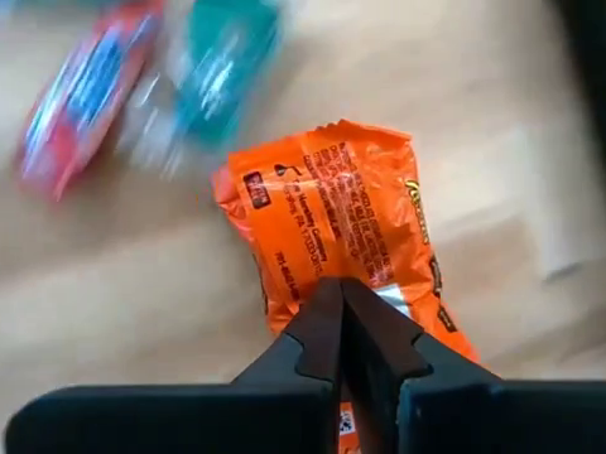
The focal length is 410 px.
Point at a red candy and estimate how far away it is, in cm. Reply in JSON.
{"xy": [82, 91], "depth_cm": 10.1}
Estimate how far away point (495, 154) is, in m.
0.112
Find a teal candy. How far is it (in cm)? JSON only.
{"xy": [226, 57], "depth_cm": 10.2}
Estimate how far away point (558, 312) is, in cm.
11.5
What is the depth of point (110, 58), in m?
0.101
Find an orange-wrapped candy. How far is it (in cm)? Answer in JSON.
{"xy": [331, 203], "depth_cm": 9.9}
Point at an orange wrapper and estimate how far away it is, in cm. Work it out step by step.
Pixel: (325, 257)
Opposite edges: (263, 285), (428, 234)
Size in the image = sqrt((428 - 263)^2 + (285 - 234)^2) = 173 px
Actual size: about 4.3 cm
Distance = focal length * actual size / size in the image = 410 * 4.3 / 173 = 10.2 cm
